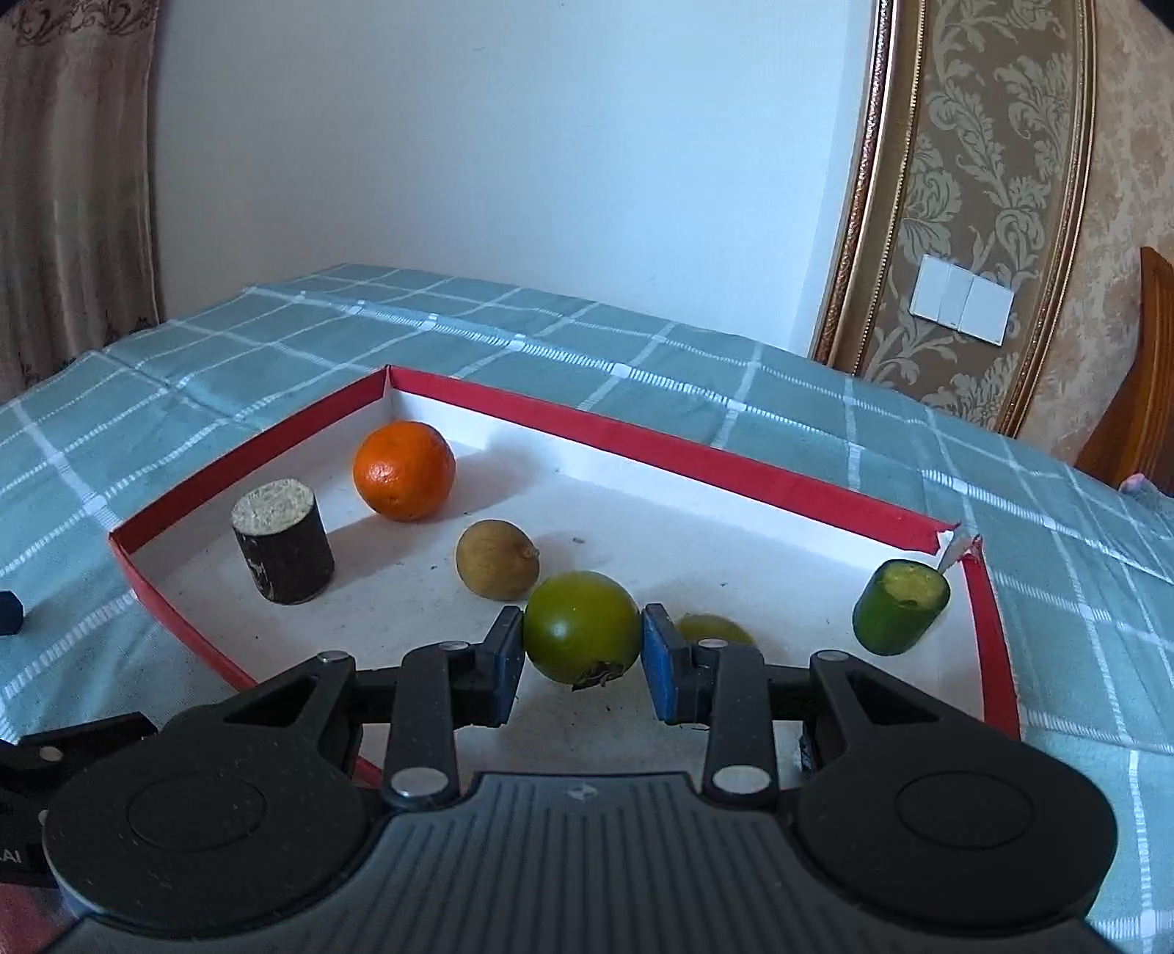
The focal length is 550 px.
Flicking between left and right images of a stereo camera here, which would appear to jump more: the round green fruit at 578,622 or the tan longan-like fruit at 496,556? The round green fruit.
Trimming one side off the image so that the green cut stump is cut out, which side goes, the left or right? Right.
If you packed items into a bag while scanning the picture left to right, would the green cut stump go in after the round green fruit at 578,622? Yes.
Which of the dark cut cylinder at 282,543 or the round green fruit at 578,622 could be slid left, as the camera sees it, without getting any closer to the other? The dark cut cylinder.
